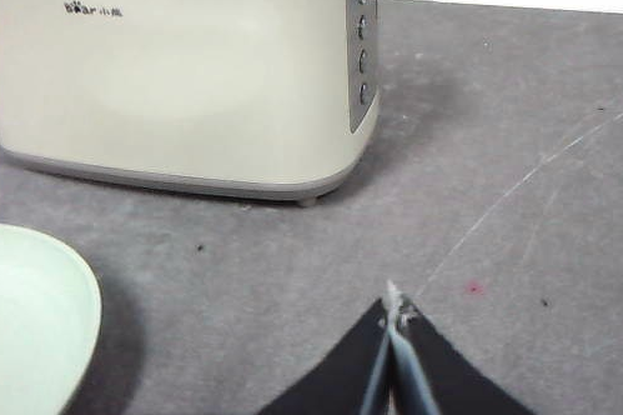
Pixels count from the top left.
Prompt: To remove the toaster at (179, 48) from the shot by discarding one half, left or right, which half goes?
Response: left

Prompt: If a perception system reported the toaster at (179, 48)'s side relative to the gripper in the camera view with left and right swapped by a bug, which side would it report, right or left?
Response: right

